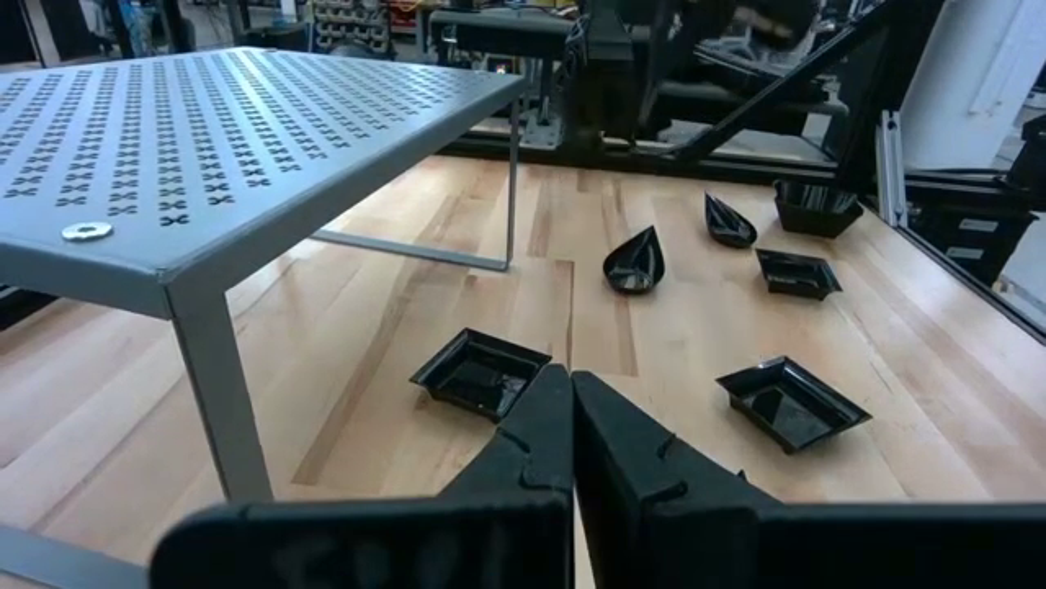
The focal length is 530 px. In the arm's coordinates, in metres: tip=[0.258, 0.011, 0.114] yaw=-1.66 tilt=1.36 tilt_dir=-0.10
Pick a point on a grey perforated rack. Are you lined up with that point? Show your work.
Grey perforated rack: pixel (214, 148)
Spot straight below the gripper: below the image
Offset right in the image ≈ -0.128 m
Offset up in the image ≈ 0.112 m
Image right, in the arm's axes = (cos(yaw), sin(yaw)) = (cos(-1.66), sin(-1.66)) = (-0.089, -0.996)
Image up, in the arm's axes = (-sin(yaw), cos(yaw)) = (0.996, -0.089)
Move = offset right * image right + offset up * image up = -0.128 * (-0.089, -0.996) + 0.112 * (0.996, -0.089) = (0.123, 0.118) m
Goal = tip + move = (0.258, 0.011) + (0.123, 0.118) = (0.381, 0.129) m
Length of the move = sqrt(0.123^2 + 0.118^2) = 0.170 m
Lined up (within 0.02 m)? 0.170 >= 0.02, so no
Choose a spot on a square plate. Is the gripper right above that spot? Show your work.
Square plate: pixel (479, 372)
Spot straight below the gripper: below the image
Offset right in the image ≈ -0.032 m
Offset up in the image ≈ 0.171 m
Image right, in the arm's axes = (cos(yaw), sin(yaw)) = (cos(-1.66), sin(-1.66)) = (-0.089, -0.996)
Image up, in the arm's axes = (-sin(yaw), cos(yaw)) = (0.996, -0.089)
Move = offset right * image right + offset up * image up = -0.032 * (-0.089, -0.996) + 0.171 * (0.996, -0.089) = (0.173, 0.017) m
Goal = tip + move = (0.258, 0.011) + (0.173, 0.017) = (0.431, 0.028) m
Length of the move = sqrt(0.173^2 + 0.017^2) = 0.174 m
Lined up (within 0.02 m)? 0.174 >= 0.02, so no
